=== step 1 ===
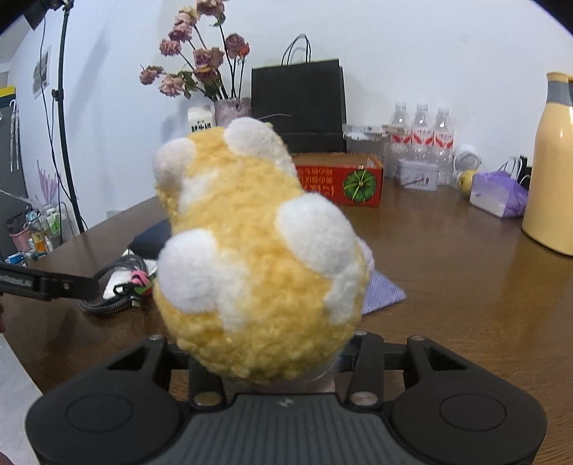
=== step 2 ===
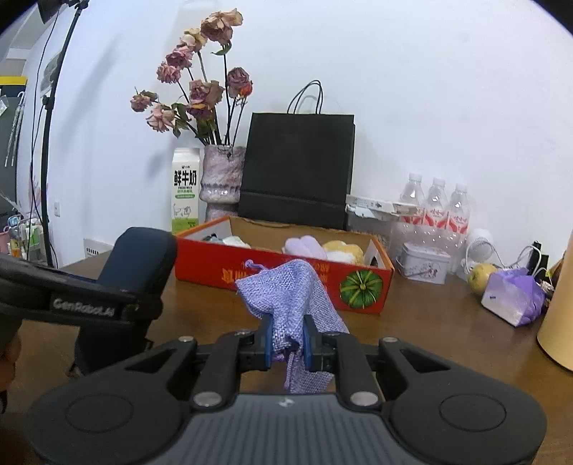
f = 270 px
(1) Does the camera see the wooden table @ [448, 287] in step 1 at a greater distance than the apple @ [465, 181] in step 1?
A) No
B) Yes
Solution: A)
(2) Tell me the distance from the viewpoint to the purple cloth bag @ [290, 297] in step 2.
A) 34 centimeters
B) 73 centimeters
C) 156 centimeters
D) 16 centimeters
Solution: D)
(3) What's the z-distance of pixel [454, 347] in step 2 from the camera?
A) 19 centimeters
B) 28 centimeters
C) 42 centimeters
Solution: B)
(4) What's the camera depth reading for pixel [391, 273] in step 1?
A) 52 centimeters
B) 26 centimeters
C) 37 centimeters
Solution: B)
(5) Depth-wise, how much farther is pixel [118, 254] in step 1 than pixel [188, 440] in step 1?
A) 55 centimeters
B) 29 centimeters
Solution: B)
